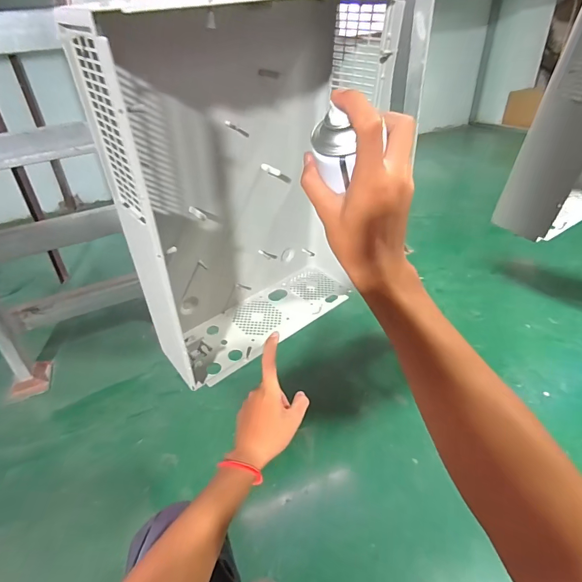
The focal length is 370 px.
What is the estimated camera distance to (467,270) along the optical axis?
182.6 centimetres

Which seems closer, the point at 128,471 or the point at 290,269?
the point at 290,269

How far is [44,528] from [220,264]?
95.4 centimetres

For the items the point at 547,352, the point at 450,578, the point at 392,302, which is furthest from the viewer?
the point at 547,352

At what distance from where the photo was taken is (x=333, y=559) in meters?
0.90

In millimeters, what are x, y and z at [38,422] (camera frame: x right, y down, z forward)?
(-902, 465, 1221)

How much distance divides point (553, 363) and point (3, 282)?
7.807 feet

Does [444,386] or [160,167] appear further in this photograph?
[160,167]

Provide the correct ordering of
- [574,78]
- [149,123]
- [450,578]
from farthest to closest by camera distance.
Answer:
[450,578], [574,78], [149,123]

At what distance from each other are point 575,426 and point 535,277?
1002 millimetres

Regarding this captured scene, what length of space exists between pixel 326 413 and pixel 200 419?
0.42m

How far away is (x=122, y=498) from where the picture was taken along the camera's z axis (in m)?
1.00

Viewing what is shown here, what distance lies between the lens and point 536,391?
51.07 inches

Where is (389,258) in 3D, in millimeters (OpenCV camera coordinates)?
(85, -30, 336)

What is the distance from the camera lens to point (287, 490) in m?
0.99

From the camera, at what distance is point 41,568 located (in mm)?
859

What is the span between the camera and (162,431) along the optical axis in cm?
118.8

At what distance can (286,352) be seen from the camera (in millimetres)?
1361

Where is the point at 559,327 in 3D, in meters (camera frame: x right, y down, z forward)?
(0.998, 0.135, 1.484)

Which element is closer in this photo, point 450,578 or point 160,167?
point 160,167

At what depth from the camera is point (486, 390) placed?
30.0cm

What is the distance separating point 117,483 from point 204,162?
1.01 metres

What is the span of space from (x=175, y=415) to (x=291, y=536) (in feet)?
1.72
